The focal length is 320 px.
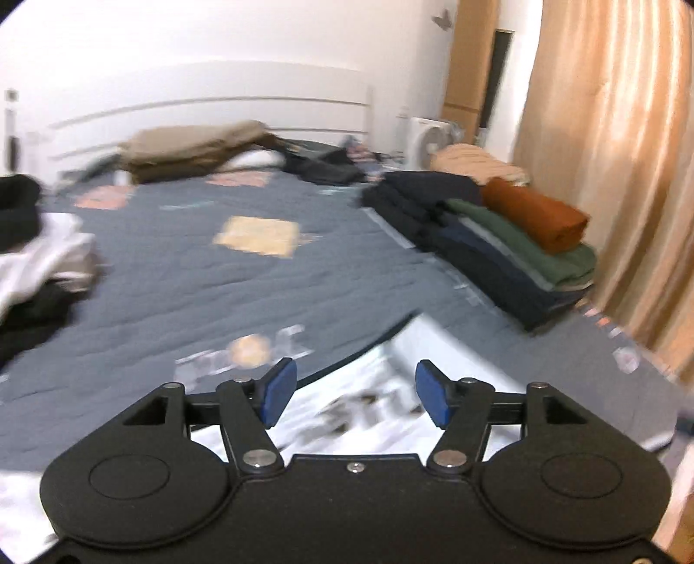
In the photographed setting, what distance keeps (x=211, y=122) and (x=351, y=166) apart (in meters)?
0.725

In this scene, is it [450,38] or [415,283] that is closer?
[415,283]

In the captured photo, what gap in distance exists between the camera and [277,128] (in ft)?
4.845

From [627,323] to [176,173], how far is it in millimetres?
1912

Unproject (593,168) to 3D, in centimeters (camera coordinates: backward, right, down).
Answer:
(-110.6, 106.9, -53.2)

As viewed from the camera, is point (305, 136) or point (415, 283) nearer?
point (415, 283)

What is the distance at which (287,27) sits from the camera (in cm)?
124.3

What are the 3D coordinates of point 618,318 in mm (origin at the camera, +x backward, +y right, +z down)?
(-1063, 1132, 140)

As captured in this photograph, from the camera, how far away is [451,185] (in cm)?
77.2

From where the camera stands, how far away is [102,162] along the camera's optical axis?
41.16 inches

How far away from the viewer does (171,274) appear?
0.585m

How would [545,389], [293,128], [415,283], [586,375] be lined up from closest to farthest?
[545,389], [586,375], [415,283], [293,128]

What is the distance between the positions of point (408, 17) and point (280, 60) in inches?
34.39

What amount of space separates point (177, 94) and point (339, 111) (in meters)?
0.866

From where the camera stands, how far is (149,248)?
0.659 metres

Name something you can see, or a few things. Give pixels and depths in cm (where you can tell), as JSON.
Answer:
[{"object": "white towel", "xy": [390, 425], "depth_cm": 37.4}, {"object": "beige curtain", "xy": [629, 152]}]

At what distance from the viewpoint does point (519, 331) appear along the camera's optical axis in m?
0.575

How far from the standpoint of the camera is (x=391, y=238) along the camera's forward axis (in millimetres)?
854
